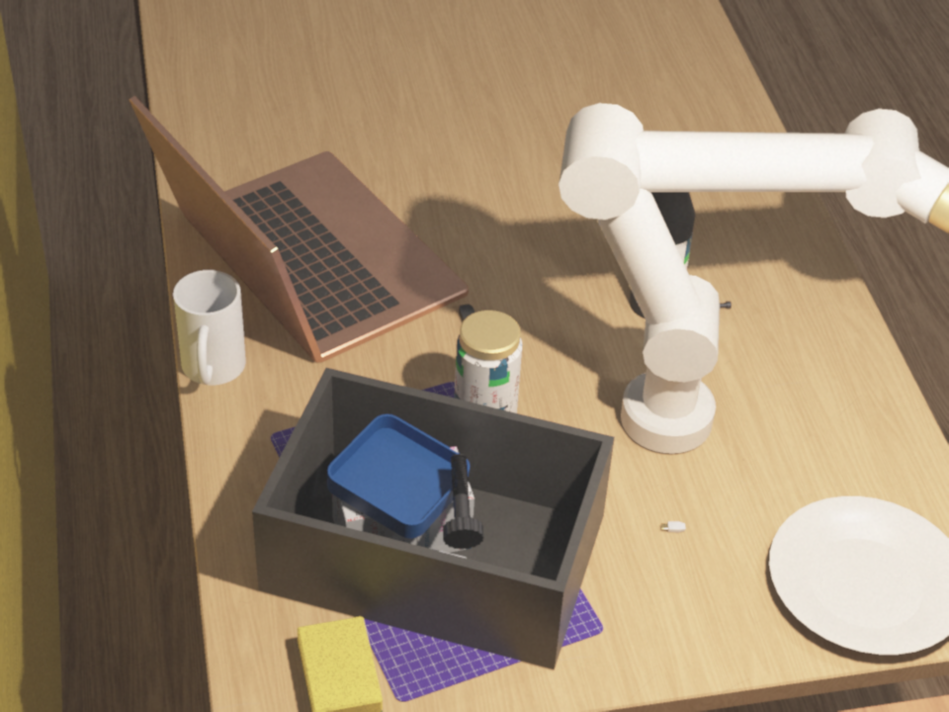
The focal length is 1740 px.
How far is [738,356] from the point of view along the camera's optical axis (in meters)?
1.97

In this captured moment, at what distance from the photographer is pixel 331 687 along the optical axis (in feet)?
5.25

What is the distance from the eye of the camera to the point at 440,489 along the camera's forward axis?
1697mm

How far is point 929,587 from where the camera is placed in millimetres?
1735

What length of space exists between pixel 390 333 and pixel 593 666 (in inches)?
19.41

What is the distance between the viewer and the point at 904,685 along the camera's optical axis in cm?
260.7

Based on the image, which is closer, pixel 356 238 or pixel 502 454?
pixel 502 454

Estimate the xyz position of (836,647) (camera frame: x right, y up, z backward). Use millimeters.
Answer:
(351, -282, -1687)

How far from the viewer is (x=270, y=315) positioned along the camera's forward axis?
198.6cm

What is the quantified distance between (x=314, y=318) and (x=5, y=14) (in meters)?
2.09

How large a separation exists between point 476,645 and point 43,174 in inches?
79.16

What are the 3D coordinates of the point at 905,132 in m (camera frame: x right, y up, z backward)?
(0.436, 0.227, -1.764)

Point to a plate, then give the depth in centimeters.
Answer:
(864,574), 174.7 centimeters

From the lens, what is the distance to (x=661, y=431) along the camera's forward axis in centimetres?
183.6

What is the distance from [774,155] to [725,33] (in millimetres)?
772

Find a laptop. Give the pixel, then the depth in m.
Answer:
(318, 243), 2.058 m

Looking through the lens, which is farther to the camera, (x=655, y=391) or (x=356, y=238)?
(x=356, y=238)

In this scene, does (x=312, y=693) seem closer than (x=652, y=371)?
Yes

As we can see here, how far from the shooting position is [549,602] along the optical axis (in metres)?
1.59
